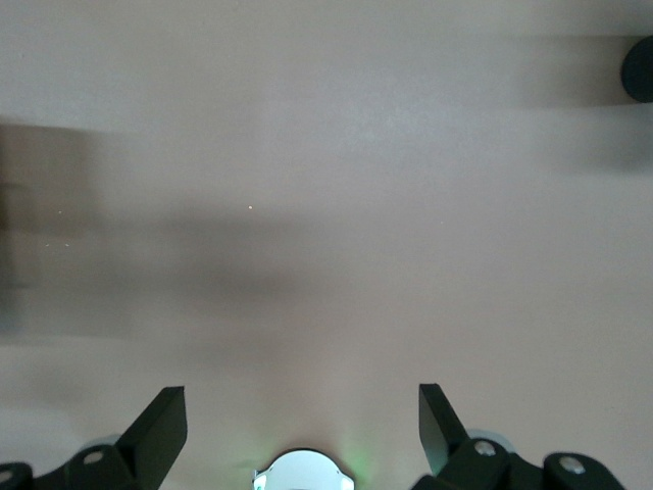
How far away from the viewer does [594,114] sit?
0.607 m

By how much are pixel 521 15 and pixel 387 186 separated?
12.44 inches

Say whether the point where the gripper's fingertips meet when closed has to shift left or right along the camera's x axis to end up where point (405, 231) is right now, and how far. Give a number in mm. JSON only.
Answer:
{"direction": "right", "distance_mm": 136}

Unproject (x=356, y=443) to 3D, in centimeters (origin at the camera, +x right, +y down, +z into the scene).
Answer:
(5.2, 36.9, 73.6)

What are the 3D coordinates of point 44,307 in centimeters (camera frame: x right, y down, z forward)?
(-49.7, 10.7, 68.3)

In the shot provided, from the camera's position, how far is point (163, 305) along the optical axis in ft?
2.233

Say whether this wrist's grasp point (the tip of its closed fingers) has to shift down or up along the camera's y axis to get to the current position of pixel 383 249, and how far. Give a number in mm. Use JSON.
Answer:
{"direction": "up", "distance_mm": 55}

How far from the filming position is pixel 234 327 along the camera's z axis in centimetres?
68.8

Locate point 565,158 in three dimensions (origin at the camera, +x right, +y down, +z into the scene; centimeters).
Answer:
(37.6, -13.9, 62.2)

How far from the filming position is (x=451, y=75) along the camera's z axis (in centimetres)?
59.7

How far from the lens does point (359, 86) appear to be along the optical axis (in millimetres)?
602

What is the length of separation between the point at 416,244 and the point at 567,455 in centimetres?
56.3

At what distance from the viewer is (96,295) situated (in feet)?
2.222

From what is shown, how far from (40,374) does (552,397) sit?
932 millimetres

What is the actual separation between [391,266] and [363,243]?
0.062 metres

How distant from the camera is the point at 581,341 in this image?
0.688 meters

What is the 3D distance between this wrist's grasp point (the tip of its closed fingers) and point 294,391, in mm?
588

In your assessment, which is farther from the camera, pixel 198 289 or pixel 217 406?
pixel 217 406

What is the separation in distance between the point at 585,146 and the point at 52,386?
3.298ft

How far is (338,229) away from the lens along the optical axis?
25.56 inches

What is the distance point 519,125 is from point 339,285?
38.3 cm

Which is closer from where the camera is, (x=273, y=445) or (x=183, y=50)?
(x=183, y=50)

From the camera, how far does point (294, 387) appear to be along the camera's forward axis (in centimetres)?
71.2

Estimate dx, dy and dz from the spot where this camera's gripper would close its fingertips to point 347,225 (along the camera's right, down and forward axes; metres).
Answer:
(0.041, -0.095, 0.484)

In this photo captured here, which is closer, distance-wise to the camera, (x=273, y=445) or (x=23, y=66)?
(x=23, y=66)
